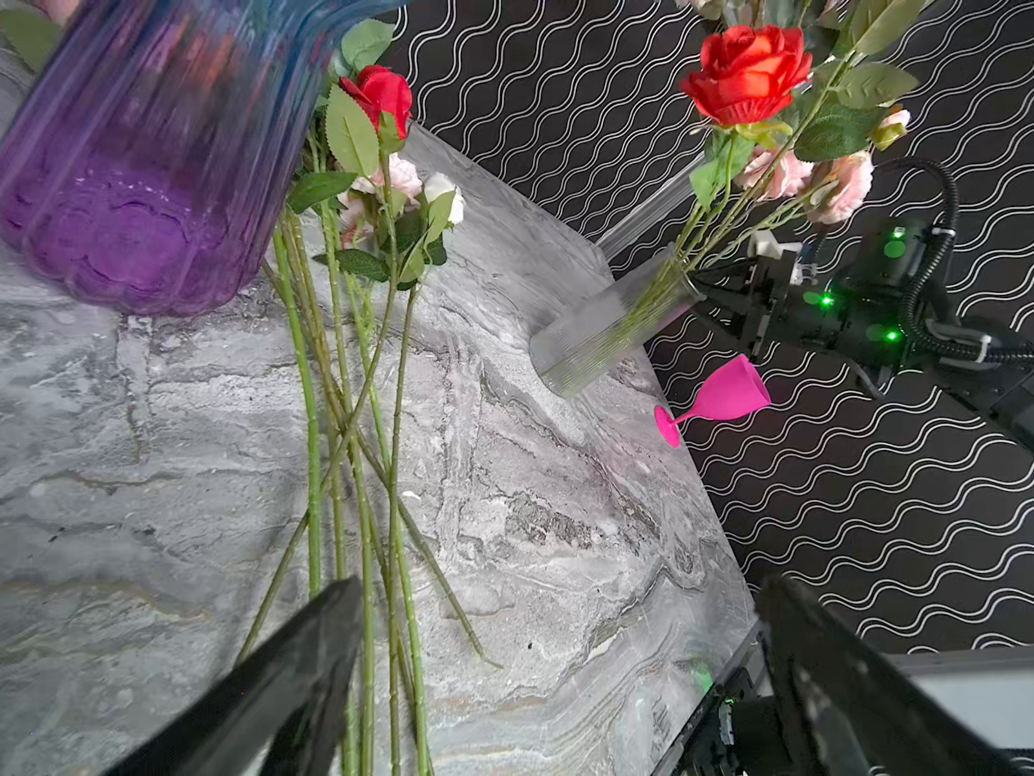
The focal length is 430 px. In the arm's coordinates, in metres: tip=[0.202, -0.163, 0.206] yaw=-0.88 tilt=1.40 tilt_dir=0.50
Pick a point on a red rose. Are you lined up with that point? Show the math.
Red rose: pixel (753, 63)
Going straight down, the gripper lands at: (208, 753)
Offset right in the picture ≈ 0.057 m
Offset up in the picture ≈ 0.325 m
Picture right, in the arm's axes = (cos(yaw), sin(yaw)) = (cos(-0.88), sin(-0.88)) = (0.637, -0.771)
Picture up, in the arm's axes = (-sin(yaw), cos(yaw)) = (0.771, 0.637)
Move = offset right × picture right + offset up × picture up = 0.057 × (0.637, -0.771) + 0.325 × (0.771, 0.637) = (0.287, 0.163) m
Goal = tip + move = (0.202, -0.163) + (0.287, 0.163) = (0.489, 0.000) m
Length of the move = √(0.287² + 0.163²) = 0.330 m
Lined up (within 0.02 m)? 0.330 ≥ 0.02, so no
